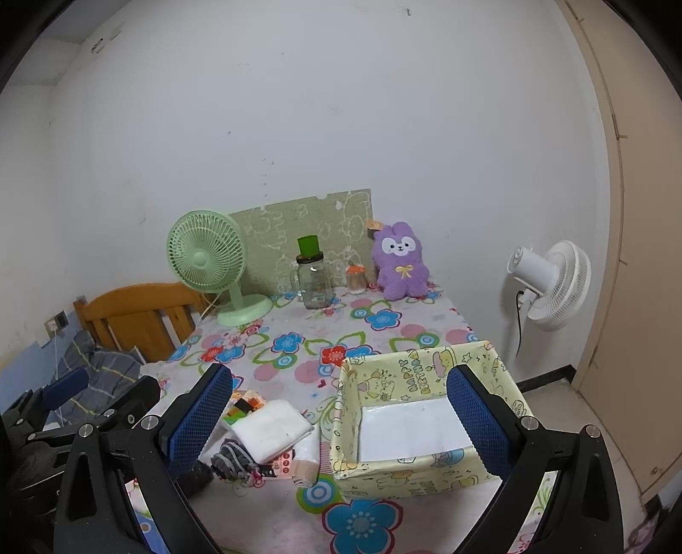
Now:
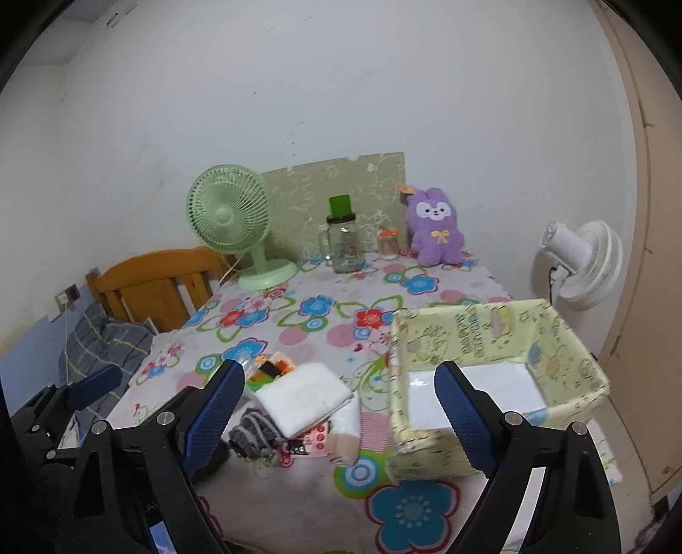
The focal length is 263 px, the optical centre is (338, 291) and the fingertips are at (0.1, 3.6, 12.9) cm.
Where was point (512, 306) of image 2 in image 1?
[454, 349]
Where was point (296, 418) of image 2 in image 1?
[265, 447]
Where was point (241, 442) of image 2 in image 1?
[221, 467]
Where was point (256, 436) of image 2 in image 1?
[233, 462]
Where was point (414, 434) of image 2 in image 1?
[345, 465]
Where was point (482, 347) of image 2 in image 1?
[427, 385]
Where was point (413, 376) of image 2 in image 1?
[367, 411]
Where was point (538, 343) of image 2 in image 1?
[481, 381]
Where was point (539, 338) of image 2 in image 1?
[482, 376]
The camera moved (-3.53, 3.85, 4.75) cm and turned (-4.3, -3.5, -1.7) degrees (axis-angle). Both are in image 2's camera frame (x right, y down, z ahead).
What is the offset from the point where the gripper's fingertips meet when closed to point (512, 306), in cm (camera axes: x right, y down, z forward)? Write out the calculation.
Match in image 1: (454, 349)
Lens distortion: too large to triangulate
Depth ≈ 25.1 cm
Right of the camera ≈ 19.7 cm
Down from the camera ≈ 1.6 cm
From the fingertips = (right, down, depth) - fingertips = (19.7, 1.6, 25.1) - (0.1, 3.6, 12.9) = (19.6, -2.0, 12.2) cm
Between the fingers? no
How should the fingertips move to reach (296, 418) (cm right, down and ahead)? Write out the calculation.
Match in image 1: (265, 447)
Lens distortion: too large to triangulate
Depth ≈ 24.2 cm
Right of the camera ≈ -4.2 cm
Down from the camera ≈ 12.8 cm
From the fingertips = (right, down, depth) - fingertips = (-4.2, 12.8, 24.2) - (0.1, 3.6, 12.9) = (-4.3, 9.2, 11.3) cm
Between the fingers? no
